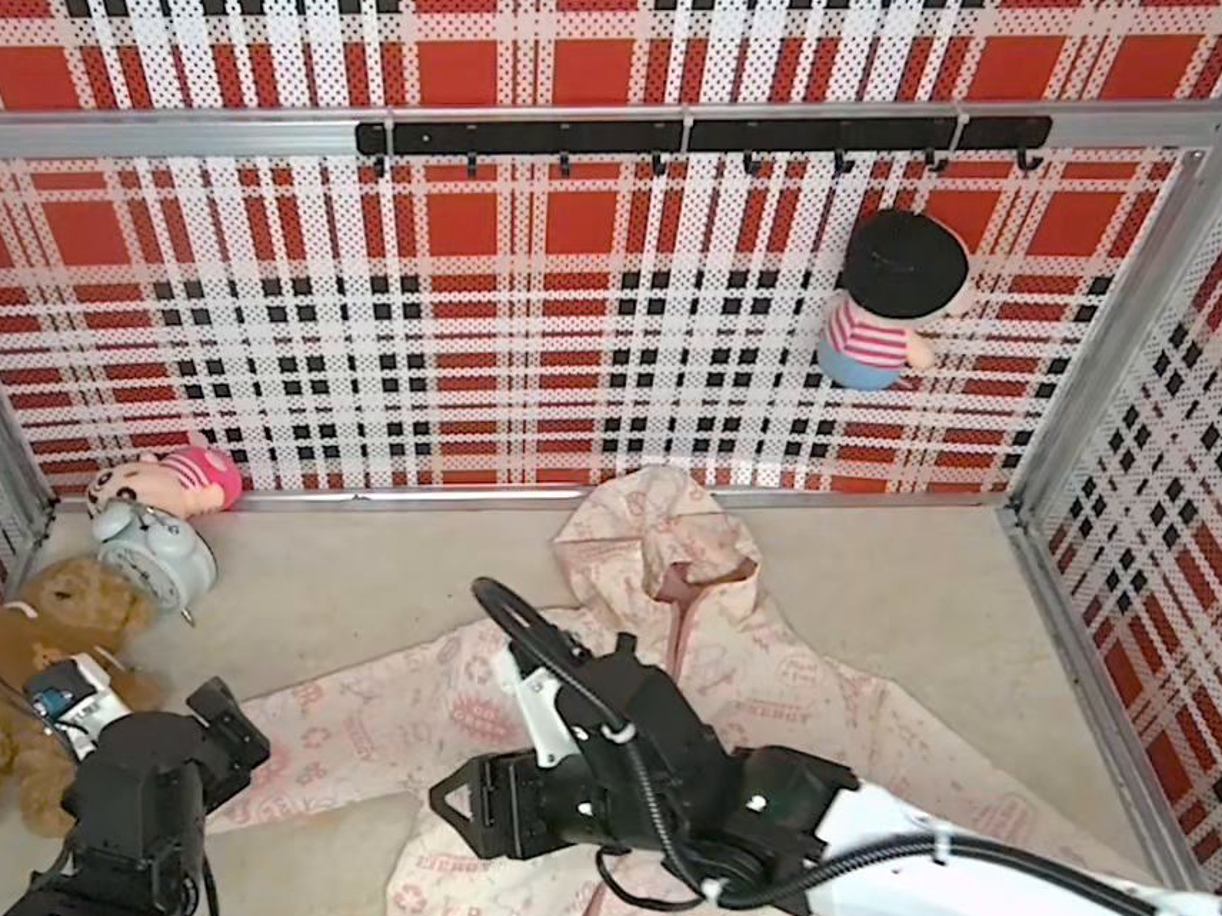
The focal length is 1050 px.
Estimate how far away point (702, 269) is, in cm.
105.6
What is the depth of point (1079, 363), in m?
1.127
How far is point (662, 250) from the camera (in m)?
1.041
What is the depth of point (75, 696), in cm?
66.2
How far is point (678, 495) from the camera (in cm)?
120.3
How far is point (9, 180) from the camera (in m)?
0.963
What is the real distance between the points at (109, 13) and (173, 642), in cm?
58.1
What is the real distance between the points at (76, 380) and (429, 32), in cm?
54.3
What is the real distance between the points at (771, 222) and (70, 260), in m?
0.688
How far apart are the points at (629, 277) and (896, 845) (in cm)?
71.1
